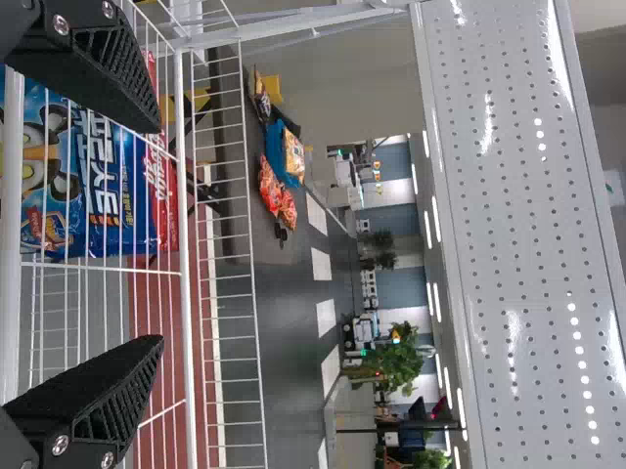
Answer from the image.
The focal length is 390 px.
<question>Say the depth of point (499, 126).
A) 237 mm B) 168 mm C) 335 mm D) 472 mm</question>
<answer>D</answer>
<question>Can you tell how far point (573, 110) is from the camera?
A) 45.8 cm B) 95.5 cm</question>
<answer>A</answer>
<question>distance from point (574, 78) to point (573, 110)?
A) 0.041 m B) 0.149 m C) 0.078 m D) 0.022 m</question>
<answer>A</answer>
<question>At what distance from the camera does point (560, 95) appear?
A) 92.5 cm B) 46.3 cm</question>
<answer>B</answer>
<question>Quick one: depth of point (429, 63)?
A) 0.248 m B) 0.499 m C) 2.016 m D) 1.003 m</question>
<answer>B</answer>
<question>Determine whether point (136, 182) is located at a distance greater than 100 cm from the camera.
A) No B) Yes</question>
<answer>A</answer>
